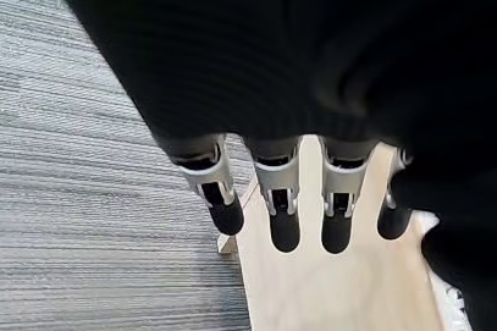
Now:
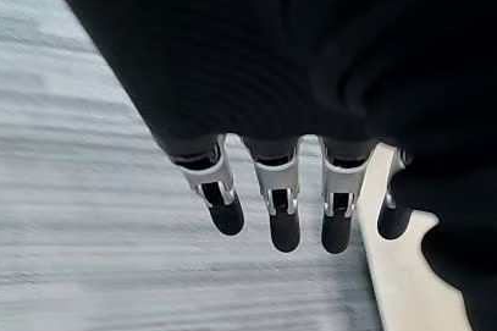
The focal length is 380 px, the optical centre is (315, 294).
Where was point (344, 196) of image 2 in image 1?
on the gripper
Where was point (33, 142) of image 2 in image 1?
out of view
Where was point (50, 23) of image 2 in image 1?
out of view
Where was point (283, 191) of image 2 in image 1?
on the gripper
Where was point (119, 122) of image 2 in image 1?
out of view
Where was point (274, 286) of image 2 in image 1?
out of view
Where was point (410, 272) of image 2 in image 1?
[277, 325]
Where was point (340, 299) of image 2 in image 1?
out of view
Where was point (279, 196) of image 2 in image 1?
on the gripper
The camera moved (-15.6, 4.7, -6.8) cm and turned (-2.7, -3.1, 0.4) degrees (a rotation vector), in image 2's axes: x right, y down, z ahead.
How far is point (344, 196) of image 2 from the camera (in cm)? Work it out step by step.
Same point in image 1: it moves with the camera, so can't triangulate
Estimated depth ≈ 15.3 cm
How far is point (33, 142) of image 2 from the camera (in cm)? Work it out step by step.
Same point in image 1: out of view, so can't triangulate
Estimated depth ≈ 54.3 cm
